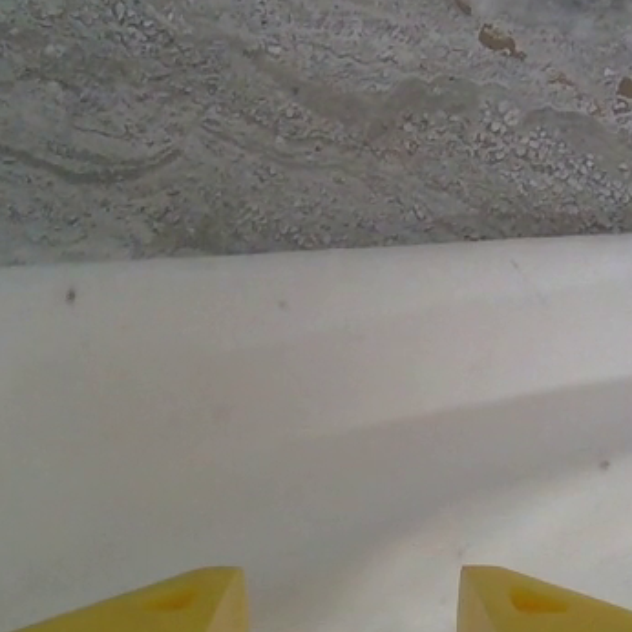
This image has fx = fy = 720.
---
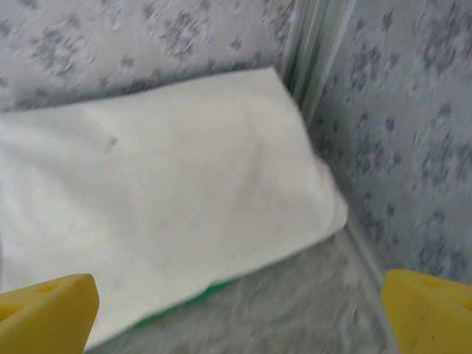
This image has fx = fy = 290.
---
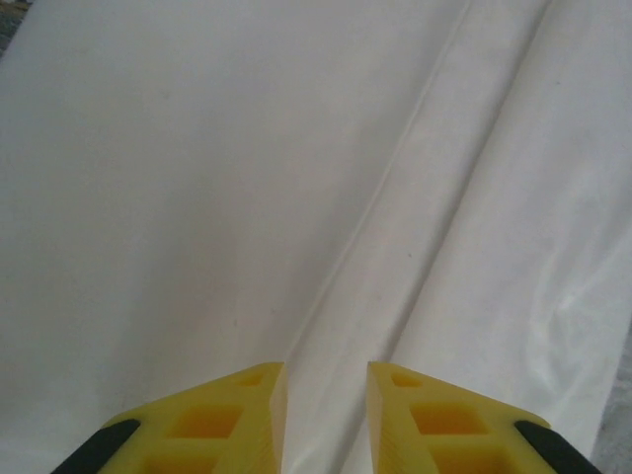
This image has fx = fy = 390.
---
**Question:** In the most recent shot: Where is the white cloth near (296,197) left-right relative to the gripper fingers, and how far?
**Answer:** left: 1.0 centimetres

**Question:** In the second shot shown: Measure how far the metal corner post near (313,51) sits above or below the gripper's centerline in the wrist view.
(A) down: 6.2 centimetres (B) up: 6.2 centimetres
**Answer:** B

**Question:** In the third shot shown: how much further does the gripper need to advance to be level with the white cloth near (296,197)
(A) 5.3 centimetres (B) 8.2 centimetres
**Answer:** A

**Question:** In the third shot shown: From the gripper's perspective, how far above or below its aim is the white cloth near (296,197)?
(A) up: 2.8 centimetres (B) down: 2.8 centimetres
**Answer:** A

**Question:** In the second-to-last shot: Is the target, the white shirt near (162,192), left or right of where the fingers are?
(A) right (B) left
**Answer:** B

